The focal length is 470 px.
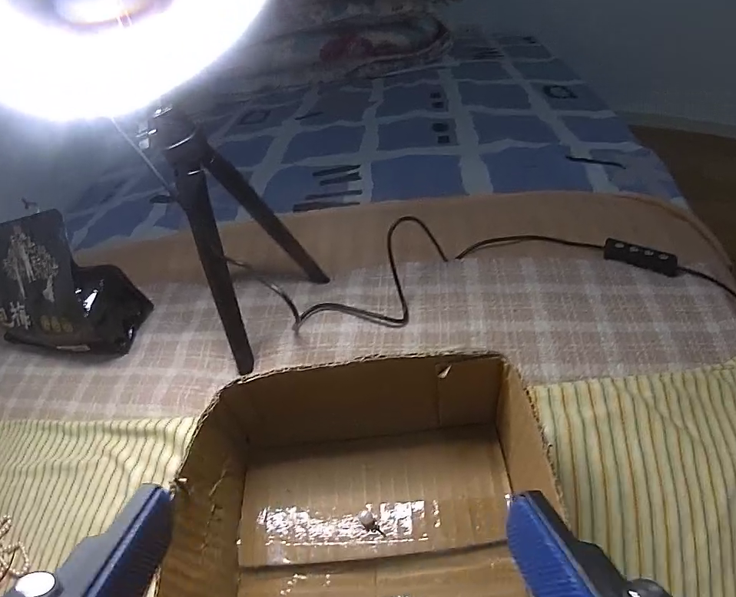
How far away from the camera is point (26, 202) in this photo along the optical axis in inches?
27.24

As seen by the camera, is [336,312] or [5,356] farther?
[5,356]

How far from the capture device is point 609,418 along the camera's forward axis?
26.1 cm

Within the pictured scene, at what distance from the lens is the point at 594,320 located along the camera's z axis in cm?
33.0

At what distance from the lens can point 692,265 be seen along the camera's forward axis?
1.166 feet

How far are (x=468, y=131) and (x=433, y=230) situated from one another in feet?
0.99

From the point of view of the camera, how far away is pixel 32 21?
21.8 centimetres

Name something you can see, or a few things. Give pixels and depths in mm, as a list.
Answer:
- black tripod (216, 255): 332 mm
- cardboard box (355, 371): 250 mm
- black bag (41, 285): 363 mm

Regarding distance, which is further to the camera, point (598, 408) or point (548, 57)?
point (548, 57)

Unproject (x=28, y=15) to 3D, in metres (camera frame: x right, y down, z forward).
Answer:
(-0.219, -0.203, 0.215)

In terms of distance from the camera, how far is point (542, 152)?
585mm

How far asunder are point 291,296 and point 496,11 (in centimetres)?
131.6

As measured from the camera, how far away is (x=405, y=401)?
0.860ft

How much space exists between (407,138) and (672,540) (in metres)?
0.61

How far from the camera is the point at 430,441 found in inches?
10.60

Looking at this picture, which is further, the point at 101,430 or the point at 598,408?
the point at 101,430

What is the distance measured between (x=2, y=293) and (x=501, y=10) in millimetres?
1468

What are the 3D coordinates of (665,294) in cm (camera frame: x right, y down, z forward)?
(24.6, -1.1, 33.7)
